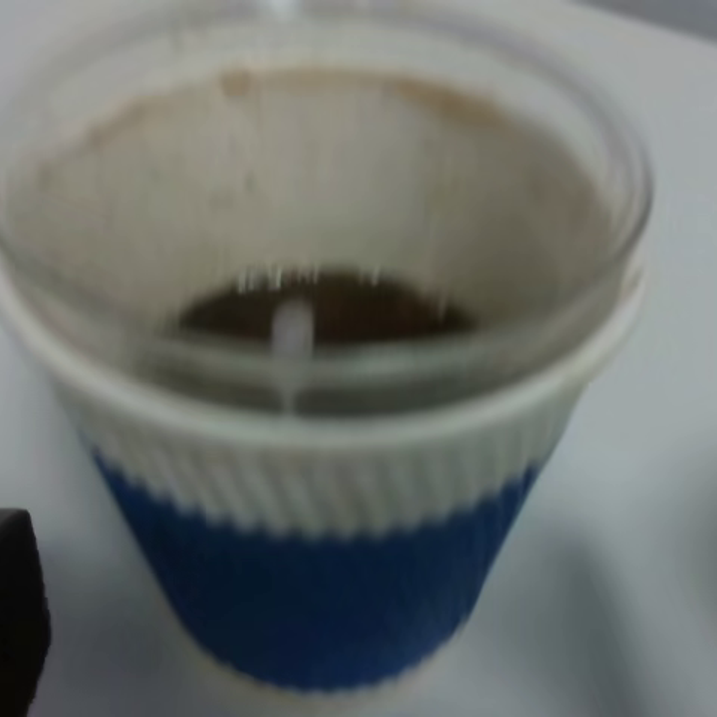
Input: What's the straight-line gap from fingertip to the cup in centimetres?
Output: 2.9 centimetres
